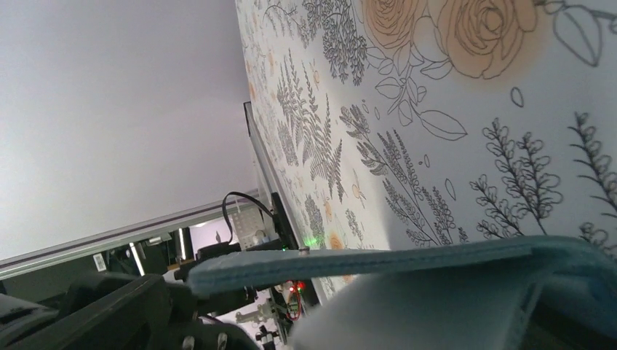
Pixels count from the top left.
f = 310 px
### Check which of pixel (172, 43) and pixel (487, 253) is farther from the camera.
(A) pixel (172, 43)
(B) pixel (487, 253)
A

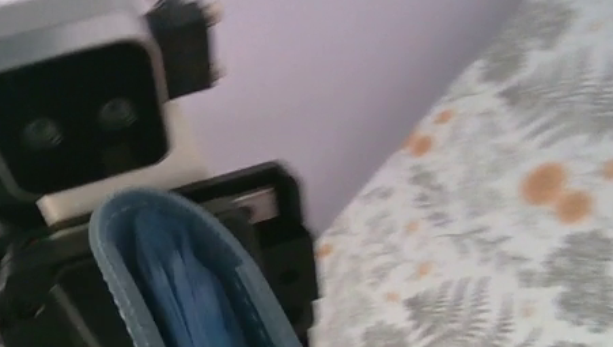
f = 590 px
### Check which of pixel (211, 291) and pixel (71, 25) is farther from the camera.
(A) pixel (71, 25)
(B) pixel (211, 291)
A

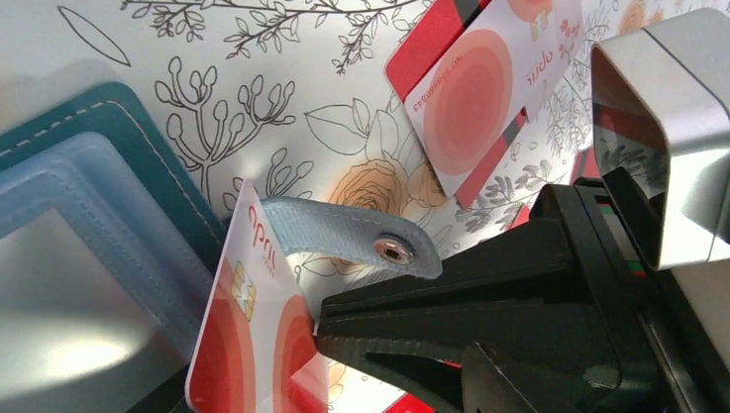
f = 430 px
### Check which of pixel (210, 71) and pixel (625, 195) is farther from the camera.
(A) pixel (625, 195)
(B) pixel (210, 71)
A

